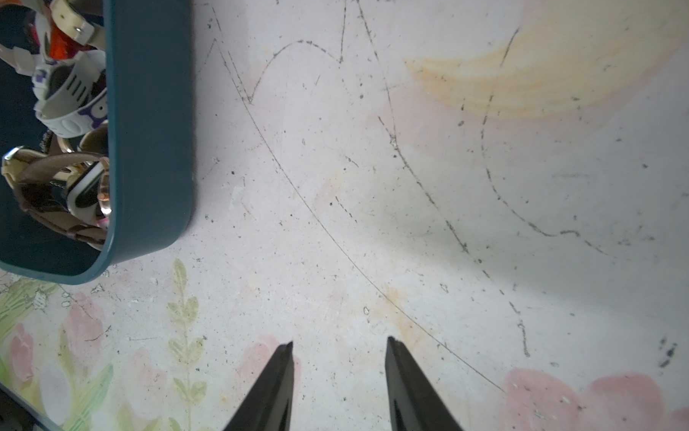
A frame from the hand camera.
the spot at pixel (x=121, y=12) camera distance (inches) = 5.3
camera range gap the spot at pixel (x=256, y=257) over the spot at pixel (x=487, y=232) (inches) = 1.8
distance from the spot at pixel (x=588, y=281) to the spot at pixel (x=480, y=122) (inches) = 3.7
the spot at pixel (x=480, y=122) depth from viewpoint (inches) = 5.7
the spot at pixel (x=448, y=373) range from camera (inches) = 6.2
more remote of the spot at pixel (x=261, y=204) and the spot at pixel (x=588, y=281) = spot at pixel (x=261, y=204)
